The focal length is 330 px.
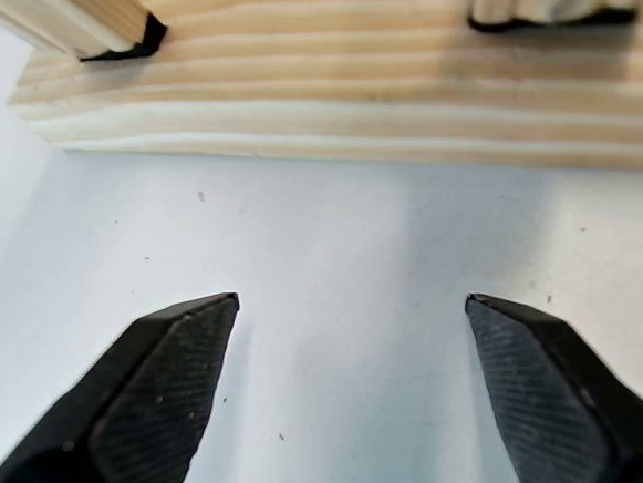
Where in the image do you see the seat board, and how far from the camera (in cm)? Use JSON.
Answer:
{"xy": [312, 103], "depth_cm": 11.8}

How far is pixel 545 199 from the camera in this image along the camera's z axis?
0.345ft

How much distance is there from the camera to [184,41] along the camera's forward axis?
0.488ft

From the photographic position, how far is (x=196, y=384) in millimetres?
76

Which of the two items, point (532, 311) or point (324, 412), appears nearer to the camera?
point (532, 311)

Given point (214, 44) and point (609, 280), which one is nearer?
point (609, 280)

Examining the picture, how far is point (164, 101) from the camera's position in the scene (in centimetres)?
13.9

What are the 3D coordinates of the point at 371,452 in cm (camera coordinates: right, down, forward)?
(1.4, 6.2, 9.2)

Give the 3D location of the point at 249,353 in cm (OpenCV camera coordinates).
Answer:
(-2.5, 3.9, 11.5)

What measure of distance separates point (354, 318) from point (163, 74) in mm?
122

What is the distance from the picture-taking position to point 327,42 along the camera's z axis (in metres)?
0.123

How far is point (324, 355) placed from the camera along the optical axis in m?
0.108

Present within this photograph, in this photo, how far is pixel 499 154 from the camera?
11.2 cm

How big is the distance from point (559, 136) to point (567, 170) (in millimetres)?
12

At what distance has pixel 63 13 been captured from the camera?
0.129 meters

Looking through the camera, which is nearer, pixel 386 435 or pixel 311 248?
pixel 386 435

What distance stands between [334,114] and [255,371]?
92 millimetres

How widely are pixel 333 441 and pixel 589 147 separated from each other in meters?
0.119
